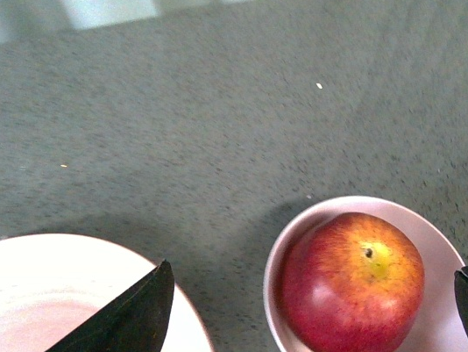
### Which side of the apple would you tap to send it toward the middle of the picture, left or right?
right

### In a per-half count of items, which half's total, right or left, does the apple add to?
right

### Which border of the image, right or left, is farther from the plate at (58,277)?
right

